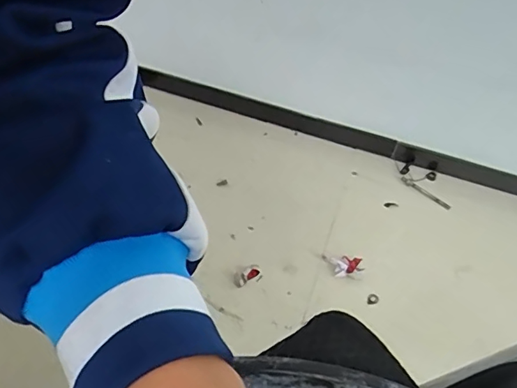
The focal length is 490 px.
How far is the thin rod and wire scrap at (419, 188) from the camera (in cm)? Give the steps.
Endpoints: (394, 160), (450, 208)
Real size ~ 15.8 cm
Apparent size = sqrt((450 - 394)**2 + (208 - 160)**2) = 74 px
Depth = focal length * real size / apparent size = 490 * 15.8 / 74 = 104.6 cm
